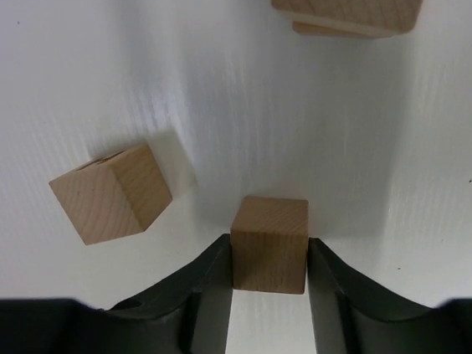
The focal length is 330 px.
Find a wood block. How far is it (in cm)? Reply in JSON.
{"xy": [114, 195], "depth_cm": 12.3}
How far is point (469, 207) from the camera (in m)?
0.141
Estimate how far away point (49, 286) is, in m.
0.185
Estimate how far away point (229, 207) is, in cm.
15.2
